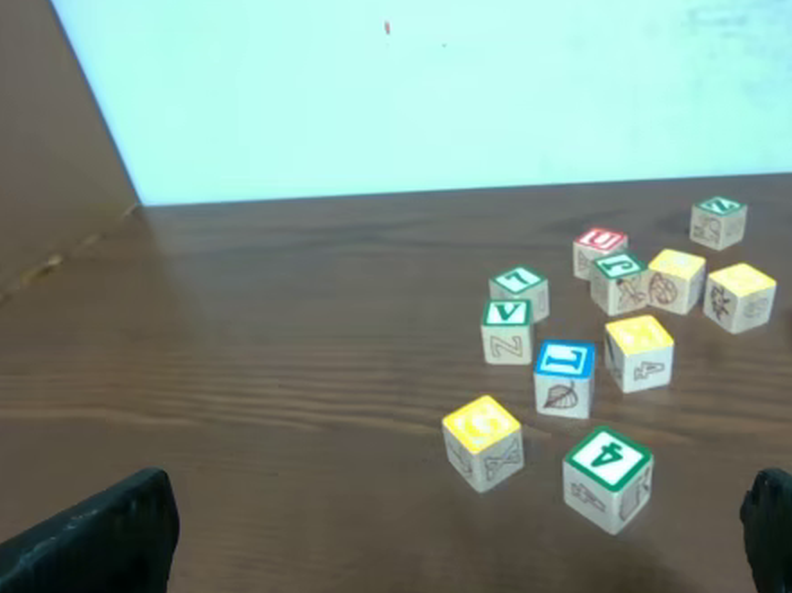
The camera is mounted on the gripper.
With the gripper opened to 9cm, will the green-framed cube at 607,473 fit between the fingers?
yes
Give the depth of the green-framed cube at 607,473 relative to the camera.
The depth of the green-framed cube at 607,473 is 25.7cm.
